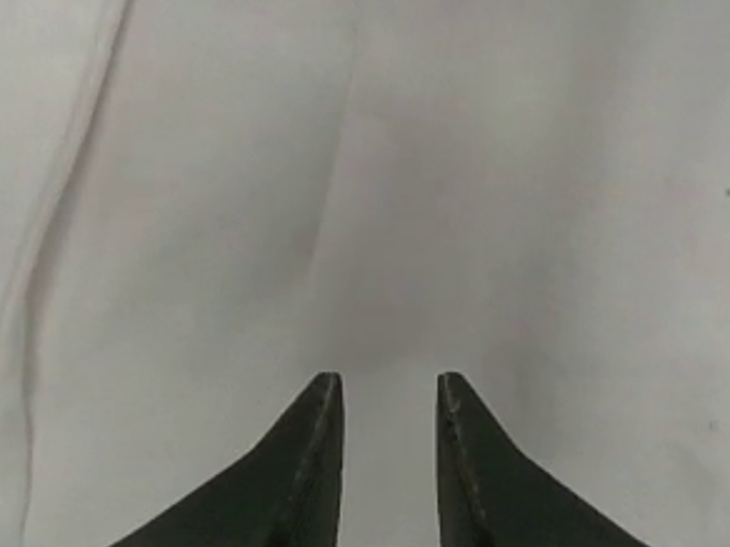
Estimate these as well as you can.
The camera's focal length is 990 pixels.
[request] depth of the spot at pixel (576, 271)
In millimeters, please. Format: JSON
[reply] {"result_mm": 173}
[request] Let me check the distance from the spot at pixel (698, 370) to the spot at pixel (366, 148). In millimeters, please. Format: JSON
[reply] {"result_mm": 72}
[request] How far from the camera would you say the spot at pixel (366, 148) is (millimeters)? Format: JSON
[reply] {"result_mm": 172}
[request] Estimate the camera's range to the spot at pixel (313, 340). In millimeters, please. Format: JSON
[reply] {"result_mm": 188}
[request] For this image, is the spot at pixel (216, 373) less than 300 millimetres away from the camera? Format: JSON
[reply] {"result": true}
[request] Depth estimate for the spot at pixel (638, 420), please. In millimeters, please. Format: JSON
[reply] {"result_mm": 181}
